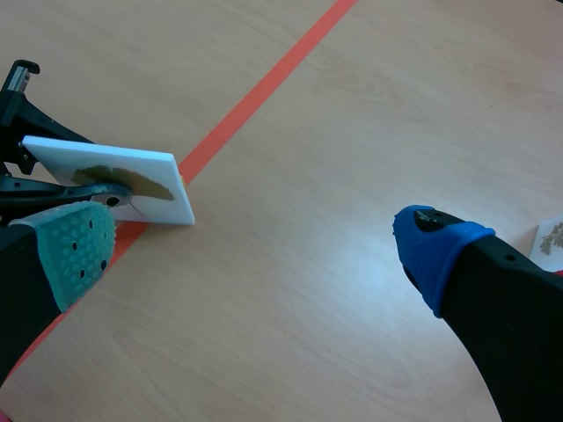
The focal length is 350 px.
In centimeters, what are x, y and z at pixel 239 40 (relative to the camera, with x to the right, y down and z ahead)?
(-5.4, -19.3, 39.2)

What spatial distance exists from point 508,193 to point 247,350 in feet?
0.946

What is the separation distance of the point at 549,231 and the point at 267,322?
0.251 metres

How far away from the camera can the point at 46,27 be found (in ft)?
1.250

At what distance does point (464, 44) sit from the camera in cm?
41.7

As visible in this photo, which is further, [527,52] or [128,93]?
[527,52]

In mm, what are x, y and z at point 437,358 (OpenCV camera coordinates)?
(121, 120, 274)

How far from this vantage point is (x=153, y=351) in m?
0.258

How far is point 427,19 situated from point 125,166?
41.2 cm

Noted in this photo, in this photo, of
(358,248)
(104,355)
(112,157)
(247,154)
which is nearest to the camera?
(112,157)

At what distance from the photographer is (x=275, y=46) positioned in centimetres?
39.3

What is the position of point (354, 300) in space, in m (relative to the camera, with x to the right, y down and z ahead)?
(0.057, 0.076, 0.286)

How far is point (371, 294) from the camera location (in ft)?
0.948

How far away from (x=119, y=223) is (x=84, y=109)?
0.135 m

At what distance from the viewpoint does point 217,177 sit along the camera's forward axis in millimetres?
320

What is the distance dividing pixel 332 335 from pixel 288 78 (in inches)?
10.45

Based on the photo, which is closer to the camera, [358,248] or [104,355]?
[104,355]

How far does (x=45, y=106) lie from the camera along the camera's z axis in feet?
1.111

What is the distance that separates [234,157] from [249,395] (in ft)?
0.668

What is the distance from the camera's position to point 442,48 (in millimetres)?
411

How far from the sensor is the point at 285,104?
0.360 metres

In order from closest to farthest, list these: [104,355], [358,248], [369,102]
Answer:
[104,355] < [358,248] < [369,102]

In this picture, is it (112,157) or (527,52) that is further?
(527,52)
